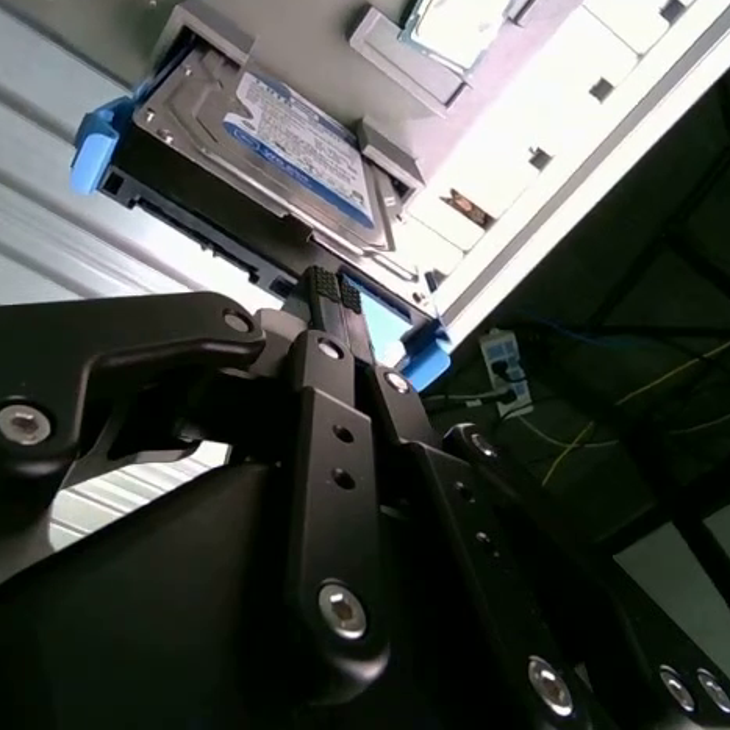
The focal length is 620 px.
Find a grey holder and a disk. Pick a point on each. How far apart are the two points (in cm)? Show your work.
Grey holder: at (390, 50), depth: about 26.8 cm
Disk: at (288, 128), depth: about 22.6 cm
Gap across the image: about 6.7 cm
Depth gap = 26.8 - 22.6 = 4.2 cm
Total distance = sqrt(gap across the image^2 + depth gap^2) = sqrt(6.7^2 + 4.2^2) = 7.9 cm
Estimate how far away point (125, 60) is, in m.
0.28
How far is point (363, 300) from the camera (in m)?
0.18
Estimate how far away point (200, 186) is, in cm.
16.2
